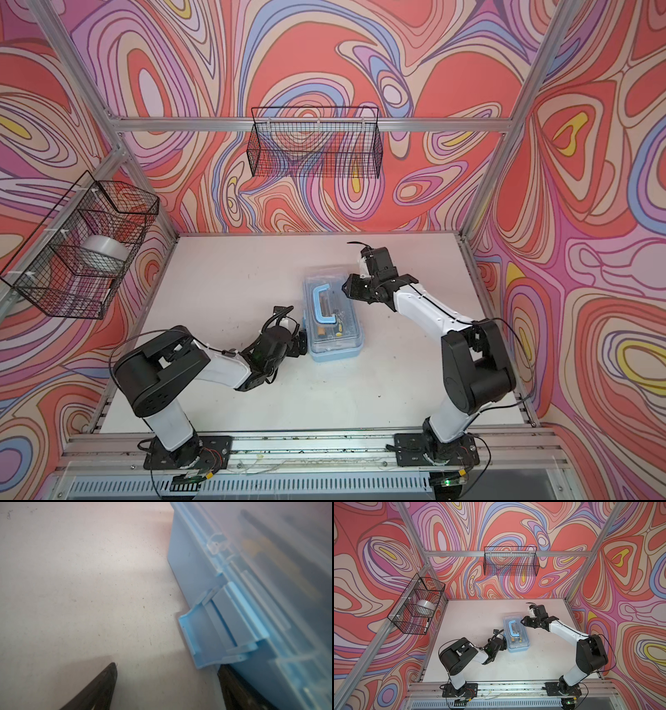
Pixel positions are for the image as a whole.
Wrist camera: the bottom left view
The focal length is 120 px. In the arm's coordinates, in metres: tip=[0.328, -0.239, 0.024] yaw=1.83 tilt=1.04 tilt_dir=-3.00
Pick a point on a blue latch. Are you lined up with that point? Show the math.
Blue latch: pixel (196, 638)
Going straight down, the gripper lands at: (163, 672)
Gap right in the image ~ 0.031 m
Gap up in the image ~ 0.027 m
Image right, in the arm's axes = (cos(yaw), sin(yaw)) = (cos(1.83), sin(1.83)) = (-0.256, 0.967)
Image up, in the arm's axes = (-sin(yaw), cos(yaw)) = (-0.967, -0.256)
Move = gap right * image right + gap up * image up = 0.031 * (-0.256, 0.967) + 0.027 * (-0.967, -0.256) = (-0.034, 0.023) m
New position = tip + move = (0.328, -0.239) + (-0.034, 0.023) = (0.294, -0.216) m
Length of the move = sqrt((-0.034)**2 + 0.023**2) = 0.041 m
Lined up (within 0.02 m)? 0.041 >= 0.02, so no
